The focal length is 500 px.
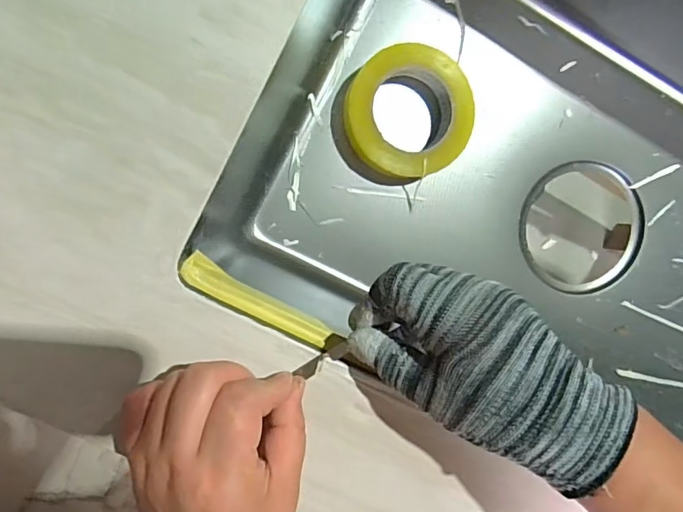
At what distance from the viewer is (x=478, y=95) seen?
0.497m

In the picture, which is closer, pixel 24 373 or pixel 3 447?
pixel 24 373

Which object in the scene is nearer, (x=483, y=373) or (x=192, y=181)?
(x=483, y=373)

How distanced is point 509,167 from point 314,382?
325mm

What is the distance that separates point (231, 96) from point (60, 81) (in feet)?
0.290

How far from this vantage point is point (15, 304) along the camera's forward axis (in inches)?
10.72

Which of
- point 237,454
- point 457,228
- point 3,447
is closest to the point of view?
point 237,454

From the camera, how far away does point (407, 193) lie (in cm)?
49.6

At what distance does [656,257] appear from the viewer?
54.2 cm

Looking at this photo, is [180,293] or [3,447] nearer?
[180,293]

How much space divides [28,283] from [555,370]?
27.8cm

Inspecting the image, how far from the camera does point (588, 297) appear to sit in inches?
21.07

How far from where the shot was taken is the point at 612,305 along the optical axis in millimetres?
536

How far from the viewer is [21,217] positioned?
268 mm

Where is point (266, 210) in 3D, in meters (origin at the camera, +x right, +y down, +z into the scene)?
(-0.071, -0.044, 0.476)

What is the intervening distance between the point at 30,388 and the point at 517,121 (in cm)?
46.4

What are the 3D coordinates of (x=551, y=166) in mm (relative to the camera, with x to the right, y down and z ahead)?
(218, -93, 518)

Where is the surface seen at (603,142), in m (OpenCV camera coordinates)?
(0.274, -0.119, 0.522)

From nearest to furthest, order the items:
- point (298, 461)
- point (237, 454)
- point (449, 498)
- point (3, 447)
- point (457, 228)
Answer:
point (237, 454)
point (298, 461)
point (449, 498)
point (457, 228)
point (3, 447)

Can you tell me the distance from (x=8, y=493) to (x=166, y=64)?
1.266 metres

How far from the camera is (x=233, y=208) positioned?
45.1cm

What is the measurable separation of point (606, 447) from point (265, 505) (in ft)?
0.528

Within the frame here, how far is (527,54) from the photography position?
0.505m
